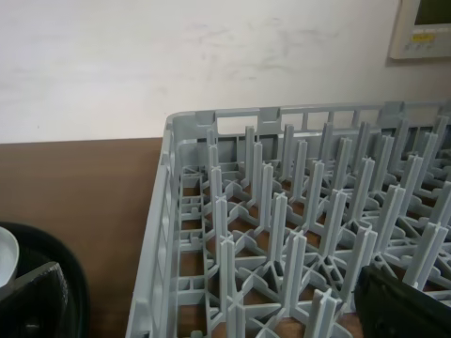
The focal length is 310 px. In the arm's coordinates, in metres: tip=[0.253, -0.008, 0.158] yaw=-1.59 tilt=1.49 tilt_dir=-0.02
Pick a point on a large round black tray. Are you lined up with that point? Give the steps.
Large round black tray: pixel (75, 285)
Where the gripper would land if lowered vertically: below the picture
Offset right in the picture: about -0.136 m
Offset up in the picture: about 0.131 m
Picture right, in the arm's axes = (cos(yaw), sin(yaw)) = (cos(-1.59), sin(-1.59)) = (-0.019, -1.000)
Picture up, in the arm's axes = (-sin(yaw), cos(yaw)) = (1.000, -0.019)
Move = offset right * picture right + offset up * picture up = -0.136 * (-0.019, -1.000) + 0.131 * (1.000, -0.019) = (0.134, 0.134) m
Target = tip + move = (0.253, -0.008) + (0.134, 0.134) = (0.387, 0.126) m
Distance to move = sqrt(0.134^2 + 0.134^2) = 0.190 m
Lined up (within 0.02 m)? 0.190 >= 0.02, so no
